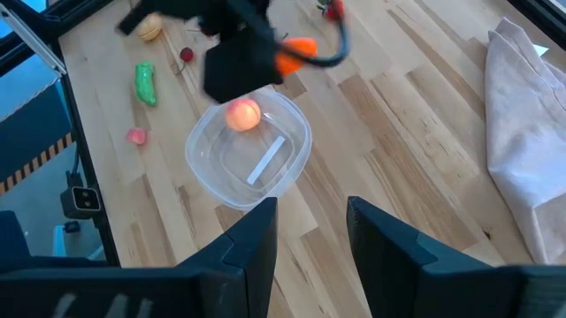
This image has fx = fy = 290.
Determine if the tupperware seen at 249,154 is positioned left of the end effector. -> yes
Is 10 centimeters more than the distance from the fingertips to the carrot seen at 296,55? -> no
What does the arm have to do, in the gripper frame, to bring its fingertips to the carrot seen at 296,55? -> Left: 0.3 centimeters / up: 5.4 centimeters / forward: 17.1 centimeters.
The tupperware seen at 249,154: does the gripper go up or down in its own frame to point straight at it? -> Down.
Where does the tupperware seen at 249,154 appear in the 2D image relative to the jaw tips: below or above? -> Above.
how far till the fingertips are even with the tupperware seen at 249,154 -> Roughly 33.7 centimeters.
